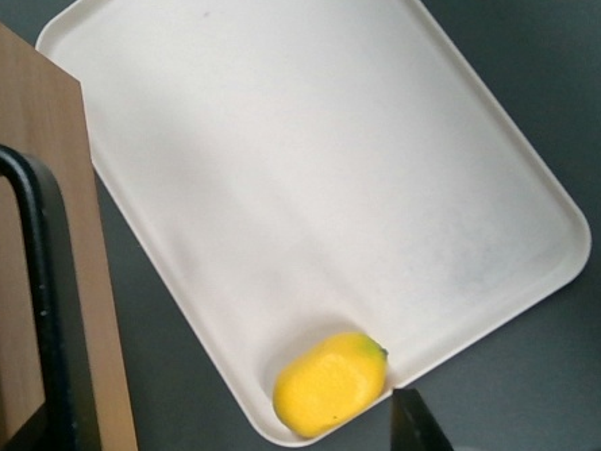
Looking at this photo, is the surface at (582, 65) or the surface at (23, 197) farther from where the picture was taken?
The surface at (582, 65)
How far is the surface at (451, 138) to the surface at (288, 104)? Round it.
About 5 inches
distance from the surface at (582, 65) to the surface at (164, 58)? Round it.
About 12 inches
